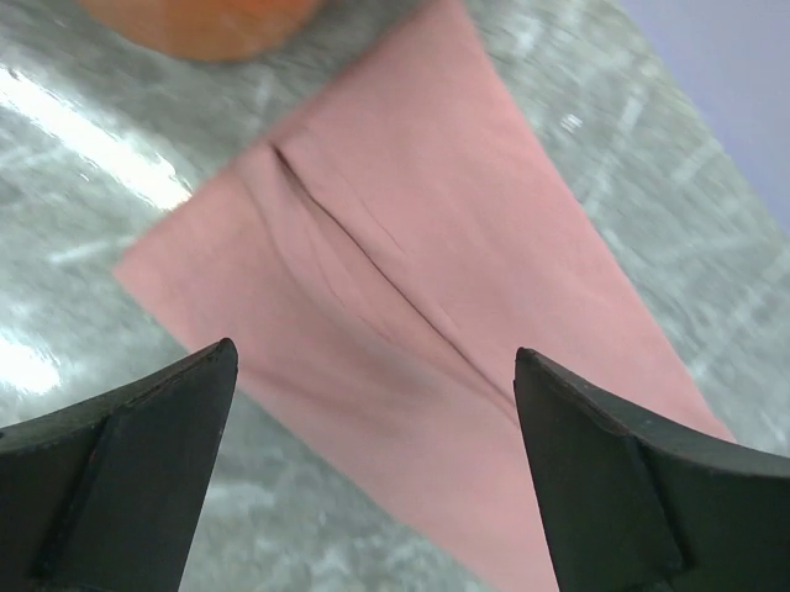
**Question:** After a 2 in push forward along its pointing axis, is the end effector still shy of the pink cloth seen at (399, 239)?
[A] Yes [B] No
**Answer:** A

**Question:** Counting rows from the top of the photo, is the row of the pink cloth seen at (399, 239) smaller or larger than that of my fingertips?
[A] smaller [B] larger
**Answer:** A

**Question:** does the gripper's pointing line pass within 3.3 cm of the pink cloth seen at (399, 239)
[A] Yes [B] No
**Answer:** B

